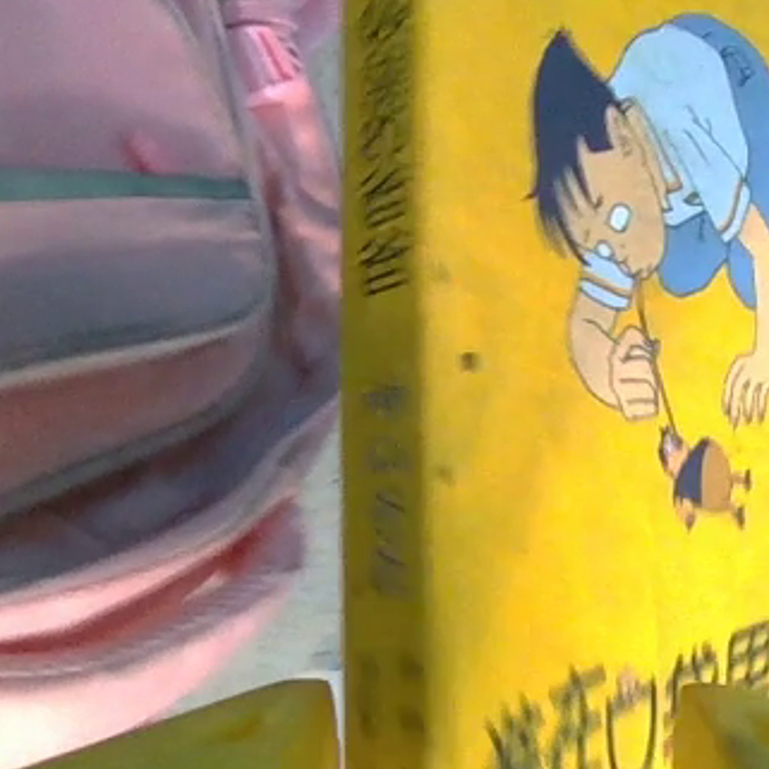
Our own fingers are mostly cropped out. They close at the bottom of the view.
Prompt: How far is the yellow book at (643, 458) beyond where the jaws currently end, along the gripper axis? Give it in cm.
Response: 5.0 cm

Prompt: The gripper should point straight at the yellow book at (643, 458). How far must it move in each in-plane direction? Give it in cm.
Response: Right: 2.0 cm and up: 0.2 cm

